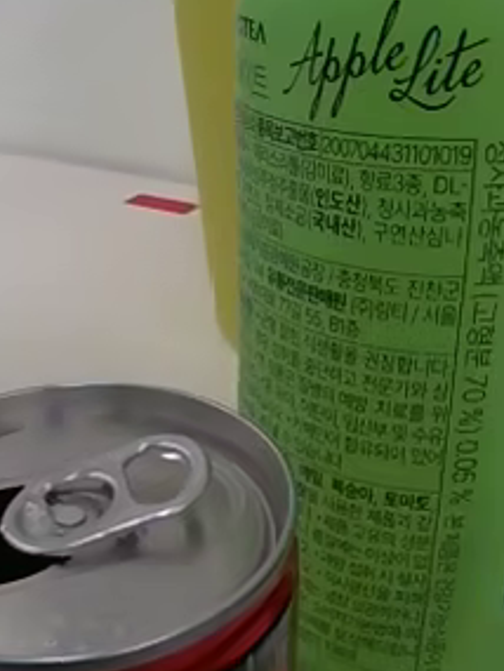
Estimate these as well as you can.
I want to know how far the spot at (x=286, y=516) is from the camera. (Unit: meters) Format: JSON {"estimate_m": 0.101}
How far off is the spot at (x=467, y=599) from whoever took this picture, in meters? Format: JSON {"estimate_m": 0.156}
Estimate how far from the lens the spot at (x=493, y=321) is. (Unit: meters) Format: JSON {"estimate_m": 0.134}
